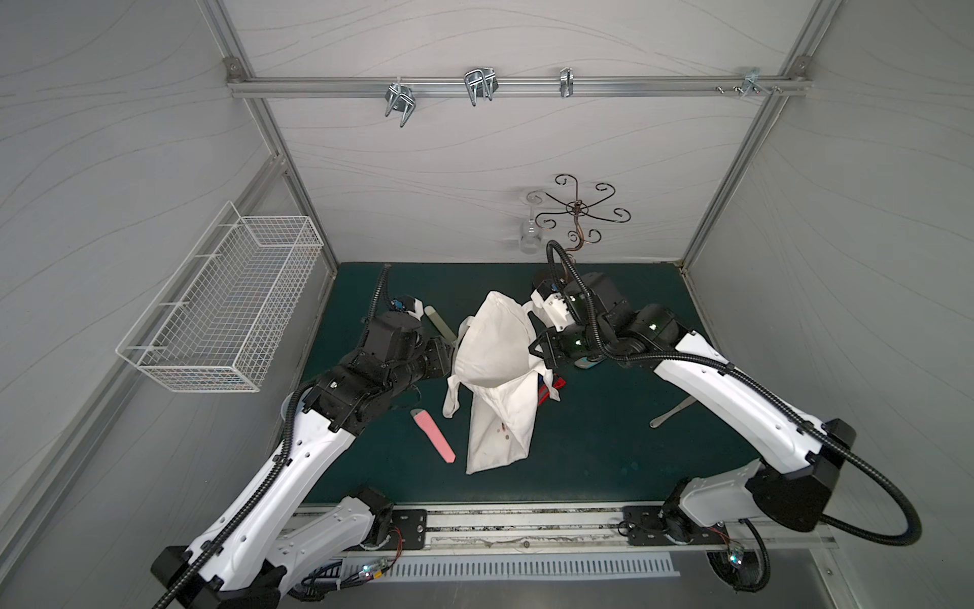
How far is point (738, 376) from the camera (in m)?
0.45
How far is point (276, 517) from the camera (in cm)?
40.0
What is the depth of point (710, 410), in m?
0.47
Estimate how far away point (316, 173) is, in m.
1.01
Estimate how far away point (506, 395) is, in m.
0.67
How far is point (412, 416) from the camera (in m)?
0.90
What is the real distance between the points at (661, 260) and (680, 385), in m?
0.90
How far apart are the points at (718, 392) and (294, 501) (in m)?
0.51
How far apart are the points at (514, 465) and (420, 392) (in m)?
0.28
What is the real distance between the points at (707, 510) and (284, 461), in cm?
62.7
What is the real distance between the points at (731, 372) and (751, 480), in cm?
17.9
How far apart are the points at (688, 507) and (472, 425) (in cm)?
46.3
